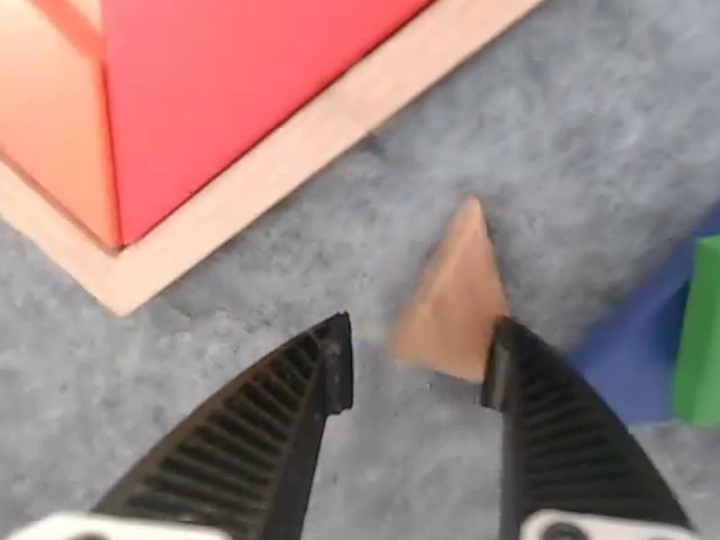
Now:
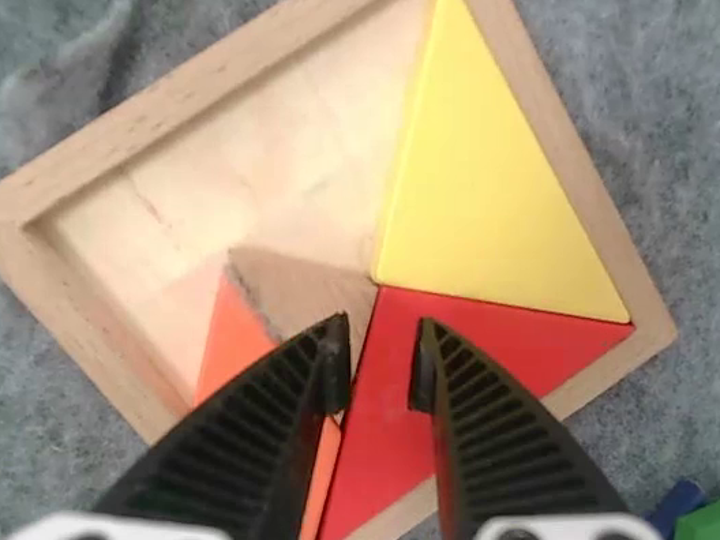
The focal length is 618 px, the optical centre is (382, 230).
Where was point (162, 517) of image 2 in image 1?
on the gripper
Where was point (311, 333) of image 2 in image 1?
on the gripper
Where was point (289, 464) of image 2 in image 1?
on the gripper
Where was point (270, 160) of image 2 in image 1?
out of view
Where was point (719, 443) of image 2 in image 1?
out of view
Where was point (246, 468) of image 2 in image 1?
on the gripper
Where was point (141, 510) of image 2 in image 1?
on the gripper
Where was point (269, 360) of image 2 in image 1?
on the gripper
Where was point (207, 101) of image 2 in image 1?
out of view
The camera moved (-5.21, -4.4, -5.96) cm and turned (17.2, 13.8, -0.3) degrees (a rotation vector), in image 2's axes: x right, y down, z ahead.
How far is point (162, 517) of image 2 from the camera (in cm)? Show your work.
In image 1: it moves with the camera, so can't triangulate
Estimated depth ≈ 7.8 cm
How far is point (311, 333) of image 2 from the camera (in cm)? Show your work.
In image 1: it moves with the camera, so can't triangulate
Estimated depth ≈ 11.7 cm
